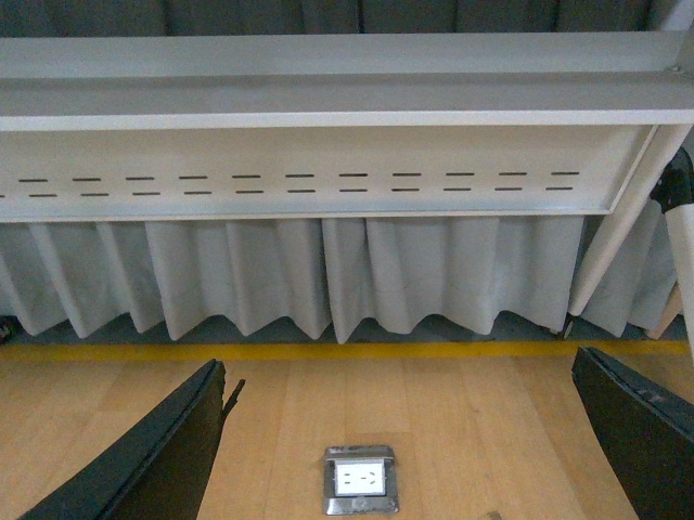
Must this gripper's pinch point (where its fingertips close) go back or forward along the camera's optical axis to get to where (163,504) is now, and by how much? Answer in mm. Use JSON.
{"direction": "back", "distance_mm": 27}

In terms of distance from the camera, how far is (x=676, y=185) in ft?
2.154

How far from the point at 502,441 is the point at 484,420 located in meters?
0.049

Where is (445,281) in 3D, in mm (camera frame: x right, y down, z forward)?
(207, 34, 916)

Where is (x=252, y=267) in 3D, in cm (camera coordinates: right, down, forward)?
(-18.7, 0.4, 84.8)

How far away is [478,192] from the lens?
734 mm

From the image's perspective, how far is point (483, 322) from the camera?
844 millimetres

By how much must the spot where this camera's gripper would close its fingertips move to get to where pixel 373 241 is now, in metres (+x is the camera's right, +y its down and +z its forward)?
(0.041, -0.068, 0.715)

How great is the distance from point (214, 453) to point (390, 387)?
0.792 m

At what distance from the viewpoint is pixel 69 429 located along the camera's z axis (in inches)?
30.81

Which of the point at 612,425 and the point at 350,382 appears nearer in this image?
the point at 612,425

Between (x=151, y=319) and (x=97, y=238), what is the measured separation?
7.79 inches

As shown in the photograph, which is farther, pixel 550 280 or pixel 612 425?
pixel 550 280

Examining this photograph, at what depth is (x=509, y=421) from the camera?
776mm

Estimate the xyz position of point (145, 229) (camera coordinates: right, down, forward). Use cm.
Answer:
(-36.8, -6.6, 78.5)

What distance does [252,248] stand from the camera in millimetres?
838

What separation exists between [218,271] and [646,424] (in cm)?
86.1

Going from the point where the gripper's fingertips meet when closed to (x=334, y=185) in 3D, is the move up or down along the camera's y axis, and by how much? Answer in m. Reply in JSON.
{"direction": "up", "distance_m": 0.158}

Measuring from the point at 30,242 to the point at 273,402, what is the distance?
600 millimetres

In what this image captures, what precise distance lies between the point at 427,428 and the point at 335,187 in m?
0.456

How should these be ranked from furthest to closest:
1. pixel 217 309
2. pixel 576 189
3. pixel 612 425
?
1. pixel 217 309
2. pixel 576 189
3. pixel 612 425

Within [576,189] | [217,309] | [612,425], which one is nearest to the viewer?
[612,425]

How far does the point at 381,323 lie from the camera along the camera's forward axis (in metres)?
0.897

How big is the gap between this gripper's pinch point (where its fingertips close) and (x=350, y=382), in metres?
0.789

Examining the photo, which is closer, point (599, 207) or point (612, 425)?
point (612, 425)

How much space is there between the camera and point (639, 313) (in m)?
0.889

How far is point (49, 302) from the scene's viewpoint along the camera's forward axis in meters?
0.933
